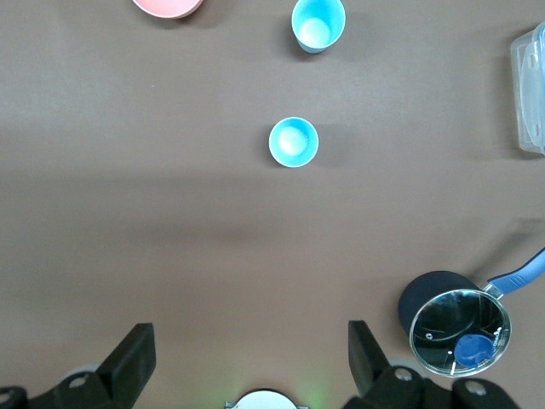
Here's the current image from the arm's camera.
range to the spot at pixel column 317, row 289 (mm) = 660
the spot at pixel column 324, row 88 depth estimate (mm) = 575
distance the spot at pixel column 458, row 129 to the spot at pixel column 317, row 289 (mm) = 393
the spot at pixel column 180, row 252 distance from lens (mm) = 658
